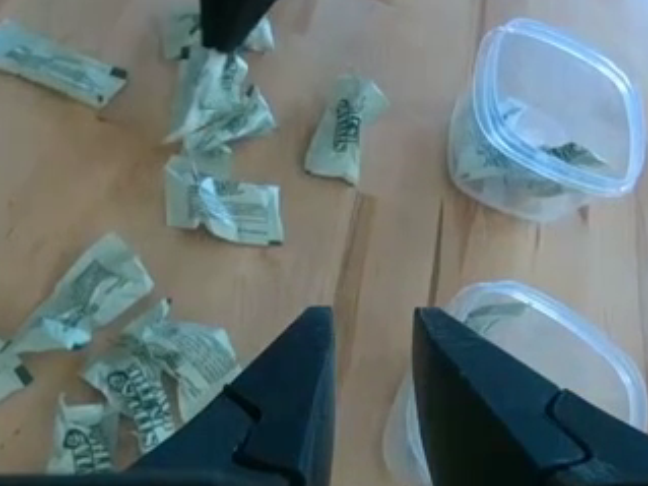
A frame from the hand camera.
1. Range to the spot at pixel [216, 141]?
Looks like 0.28 metres.
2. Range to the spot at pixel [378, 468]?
Looks like 0.26 metres.
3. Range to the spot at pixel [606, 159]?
Looks like 0.32 metres.
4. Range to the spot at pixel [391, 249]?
Looks like 0.31 metres.
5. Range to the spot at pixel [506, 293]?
Looks like 0.25 metres.
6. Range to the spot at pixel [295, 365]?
Looks like 0.08 metres.
